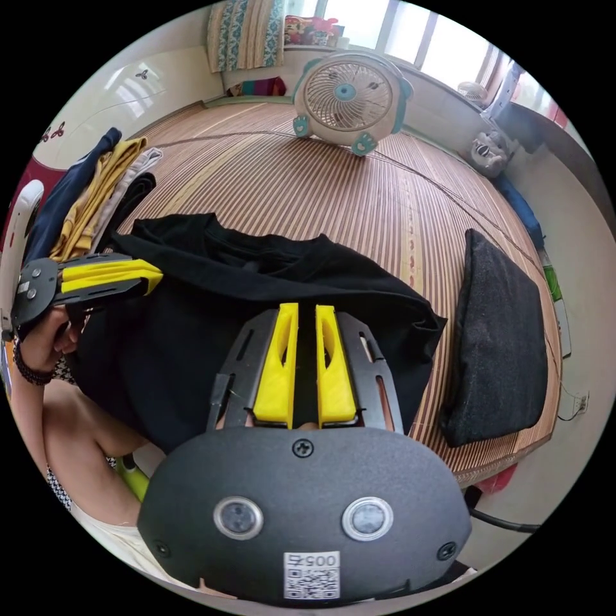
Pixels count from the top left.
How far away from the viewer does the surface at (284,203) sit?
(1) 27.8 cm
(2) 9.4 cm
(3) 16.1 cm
1
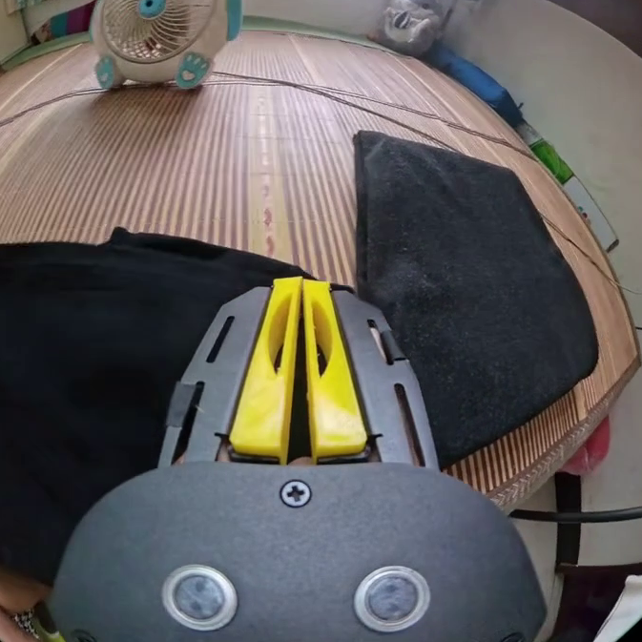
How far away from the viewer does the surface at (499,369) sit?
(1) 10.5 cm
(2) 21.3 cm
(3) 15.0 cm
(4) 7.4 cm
2
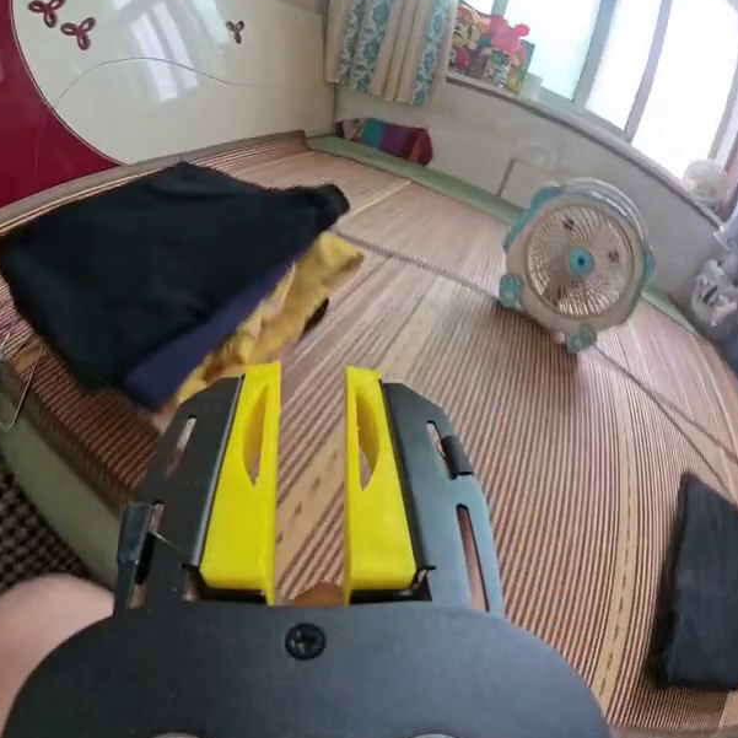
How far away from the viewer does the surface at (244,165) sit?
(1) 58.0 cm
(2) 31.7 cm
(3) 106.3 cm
3
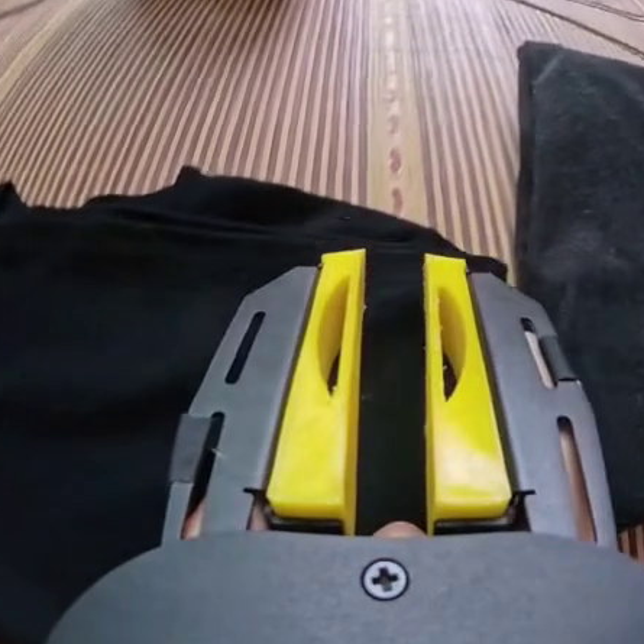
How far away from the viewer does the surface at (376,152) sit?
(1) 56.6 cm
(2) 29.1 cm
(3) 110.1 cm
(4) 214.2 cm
2
